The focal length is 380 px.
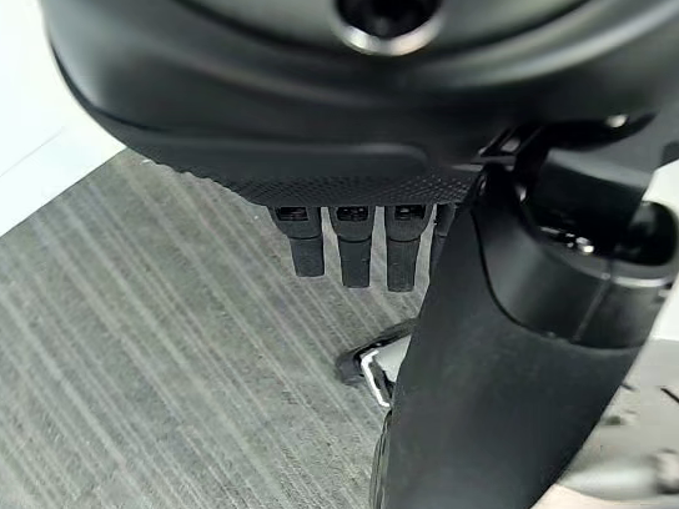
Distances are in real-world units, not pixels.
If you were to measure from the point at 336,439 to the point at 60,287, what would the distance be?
1.514 feet

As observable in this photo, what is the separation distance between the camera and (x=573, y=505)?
2.92 inches

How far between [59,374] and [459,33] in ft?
2.314

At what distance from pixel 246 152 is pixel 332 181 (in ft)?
0.058

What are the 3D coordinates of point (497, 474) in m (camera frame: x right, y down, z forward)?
(0.030, 0.042, 0.067)

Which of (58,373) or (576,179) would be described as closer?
(576,179)

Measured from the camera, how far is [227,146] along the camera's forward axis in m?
0.064

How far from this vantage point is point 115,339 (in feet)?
1.903

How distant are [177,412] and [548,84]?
626 millimetres

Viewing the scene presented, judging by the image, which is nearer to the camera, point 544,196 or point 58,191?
point 544,196

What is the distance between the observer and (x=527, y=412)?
6.0 centimetres

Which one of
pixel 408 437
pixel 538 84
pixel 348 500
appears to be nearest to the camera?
pixel 538 84

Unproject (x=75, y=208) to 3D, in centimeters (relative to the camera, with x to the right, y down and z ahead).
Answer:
(-38.9, -6.6, 61.2)

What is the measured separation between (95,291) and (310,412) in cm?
36.1

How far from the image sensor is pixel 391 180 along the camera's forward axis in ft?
0.238

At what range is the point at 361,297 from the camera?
1.850 feet

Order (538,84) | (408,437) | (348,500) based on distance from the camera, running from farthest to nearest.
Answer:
(348,500)
(408,437)
(538,84)

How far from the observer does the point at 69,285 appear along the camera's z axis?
1.956 ft

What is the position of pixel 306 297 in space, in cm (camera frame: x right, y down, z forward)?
(-4.9, 6.5, 57.0)

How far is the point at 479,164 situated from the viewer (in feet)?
0.206

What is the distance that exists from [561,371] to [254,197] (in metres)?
0.073

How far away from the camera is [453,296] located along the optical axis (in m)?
0.063

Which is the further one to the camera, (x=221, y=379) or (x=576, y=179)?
(x=221, y=379)
